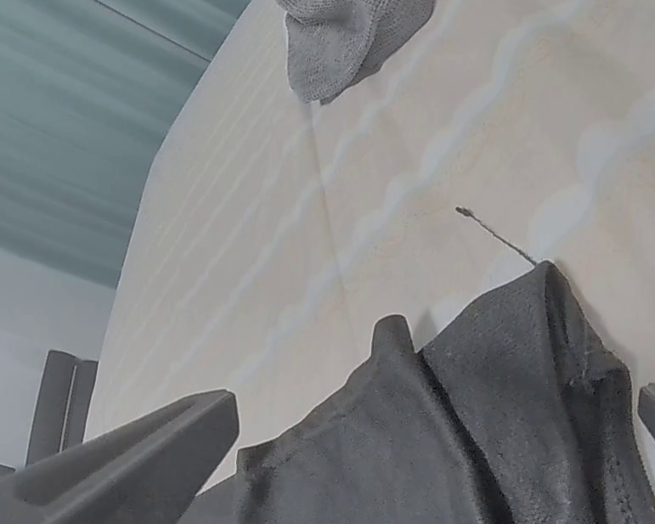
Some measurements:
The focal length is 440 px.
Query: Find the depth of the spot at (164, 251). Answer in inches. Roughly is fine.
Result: 28
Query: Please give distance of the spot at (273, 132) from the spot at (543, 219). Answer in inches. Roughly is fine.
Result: 13
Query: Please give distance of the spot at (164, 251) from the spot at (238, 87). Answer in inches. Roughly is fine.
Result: 11
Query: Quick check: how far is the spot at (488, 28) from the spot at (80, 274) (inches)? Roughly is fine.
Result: 111
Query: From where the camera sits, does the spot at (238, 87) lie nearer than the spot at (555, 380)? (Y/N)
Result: N
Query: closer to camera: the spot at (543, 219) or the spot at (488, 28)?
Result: spot at (543, 219)
